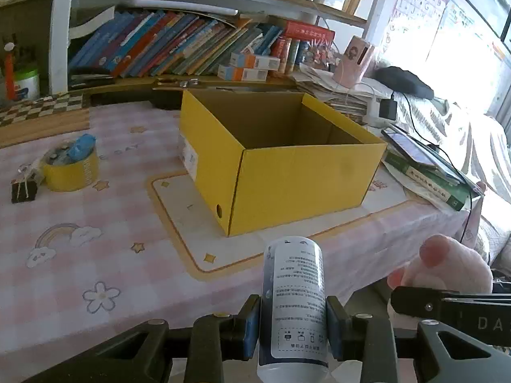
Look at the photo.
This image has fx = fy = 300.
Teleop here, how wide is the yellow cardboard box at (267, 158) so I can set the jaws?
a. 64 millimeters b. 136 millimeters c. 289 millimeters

c

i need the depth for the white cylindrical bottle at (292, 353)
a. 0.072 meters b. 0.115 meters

b

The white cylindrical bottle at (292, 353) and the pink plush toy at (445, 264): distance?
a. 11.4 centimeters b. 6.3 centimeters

a

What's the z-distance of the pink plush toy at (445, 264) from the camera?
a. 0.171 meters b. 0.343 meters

a

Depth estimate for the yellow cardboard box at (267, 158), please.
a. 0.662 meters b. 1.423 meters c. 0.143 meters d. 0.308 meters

d

